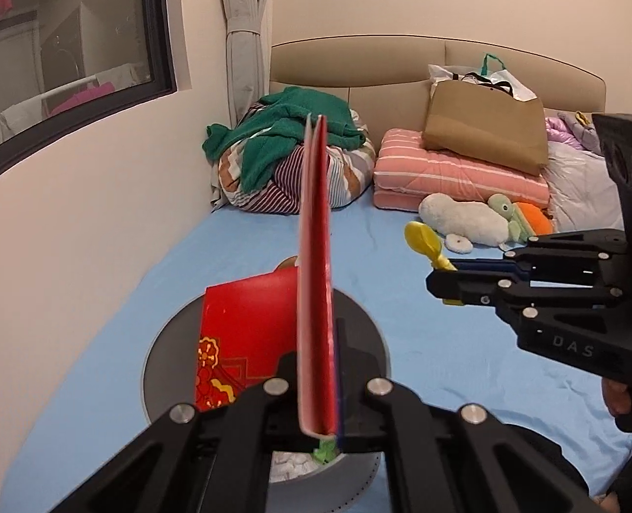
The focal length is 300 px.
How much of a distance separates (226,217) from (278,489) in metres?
1.00

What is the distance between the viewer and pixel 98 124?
60.3 cm

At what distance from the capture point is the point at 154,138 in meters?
0.81

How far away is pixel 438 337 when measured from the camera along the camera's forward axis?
561 millimetres

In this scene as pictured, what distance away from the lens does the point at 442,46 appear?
1.00 meters

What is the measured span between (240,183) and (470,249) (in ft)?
2.56

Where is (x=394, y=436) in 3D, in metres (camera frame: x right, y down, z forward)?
(0.018, 0.043, 0.061)

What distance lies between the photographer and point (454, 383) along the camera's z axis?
47.0cm

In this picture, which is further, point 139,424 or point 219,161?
point 219,161

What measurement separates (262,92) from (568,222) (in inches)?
50.83

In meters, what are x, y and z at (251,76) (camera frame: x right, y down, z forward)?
(-0.274, -0.746, 1.074)

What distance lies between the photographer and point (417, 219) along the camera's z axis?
0.93 m

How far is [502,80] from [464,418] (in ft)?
4.27

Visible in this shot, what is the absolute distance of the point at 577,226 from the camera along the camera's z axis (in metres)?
0.70

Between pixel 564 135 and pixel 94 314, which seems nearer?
pixel 94 314

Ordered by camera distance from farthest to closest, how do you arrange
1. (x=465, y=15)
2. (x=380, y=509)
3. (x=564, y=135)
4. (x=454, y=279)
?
(x=465, y=15) → (x=564, y=135) → (x=380, y=509) → (x=454, y=279)

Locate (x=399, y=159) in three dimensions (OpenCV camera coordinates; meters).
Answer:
(0.260, -0.305, 0.886)

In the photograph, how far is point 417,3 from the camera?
3.075ft

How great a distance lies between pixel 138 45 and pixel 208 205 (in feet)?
2.32

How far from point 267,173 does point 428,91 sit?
804mm

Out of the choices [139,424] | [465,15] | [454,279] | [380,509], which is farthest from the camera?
[465,15]

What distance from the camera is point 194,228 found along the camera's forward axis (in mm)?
1027
